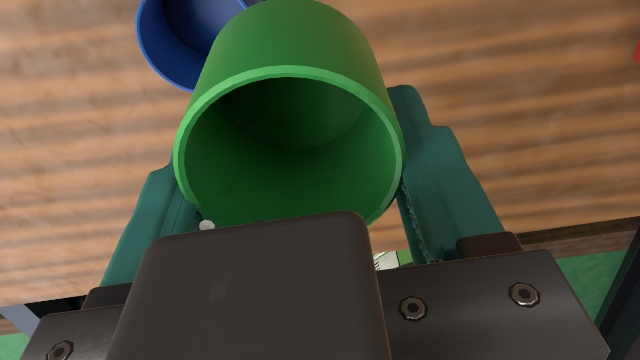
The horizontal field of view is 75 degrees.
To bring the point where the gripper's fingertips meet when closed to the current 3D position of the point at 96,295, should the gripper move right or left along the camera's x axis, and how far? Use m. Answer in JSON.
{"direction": "left", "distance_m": 0.043}

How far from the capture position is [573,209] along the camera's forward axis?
54.1 cm

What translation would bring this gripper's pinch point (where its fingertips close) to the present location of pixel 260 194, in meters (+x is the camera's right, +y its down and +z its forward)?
(-0.014, 0.023, -0.013)

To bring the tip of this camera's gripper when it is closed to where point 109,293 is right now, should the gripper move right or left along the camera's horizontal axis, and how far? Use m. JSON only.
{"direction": "left", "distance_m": 0.040}

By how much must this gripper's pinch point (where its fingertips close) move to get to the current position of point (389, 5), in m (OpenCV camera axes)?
(0.068, -0.137, 0.209)

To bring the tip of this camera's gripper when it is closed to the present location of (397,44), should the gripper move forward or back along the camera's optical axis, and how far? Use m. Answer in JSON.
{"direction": "forward", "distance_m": 0.232}

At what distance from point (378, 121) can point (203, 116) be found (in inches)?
2.21

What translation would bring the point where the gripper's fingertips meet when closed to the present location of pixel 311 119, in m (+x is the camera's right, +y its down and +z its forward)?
(0.003, -0.006, 0.003)

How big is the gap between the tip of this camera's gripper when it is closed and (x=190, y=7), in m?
0.26

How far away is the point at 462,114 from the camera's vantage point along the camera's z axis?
0.44 metres

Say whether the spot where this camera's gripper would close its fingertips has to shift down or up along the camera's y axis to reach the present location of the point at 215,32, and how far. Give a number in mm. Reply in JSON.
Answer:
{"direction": "up", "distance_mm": 115}

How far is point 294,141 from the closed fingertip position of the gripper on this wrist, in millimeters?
10

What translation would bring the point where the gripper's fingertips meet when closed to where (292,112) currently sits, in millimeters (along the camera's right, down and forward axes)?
(-4, -8, 1)

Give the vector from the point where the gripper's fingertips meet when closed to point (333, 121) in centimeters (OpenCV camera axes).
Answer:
(1.2, -0.5, 0.4)

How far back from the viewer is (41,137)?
435 mm

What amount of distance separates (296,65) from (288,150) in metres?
0.08

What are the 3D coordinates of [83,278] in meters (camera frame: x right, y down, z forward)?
(-0.333, 0.139, 0.584)

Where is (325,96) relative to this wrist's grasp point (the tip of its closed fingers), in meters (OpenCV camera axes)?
(0.008, -0.014, -0.003)

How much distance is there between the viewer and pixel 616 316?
1.95 meters

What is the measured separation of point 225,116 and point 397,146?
0.249 ft
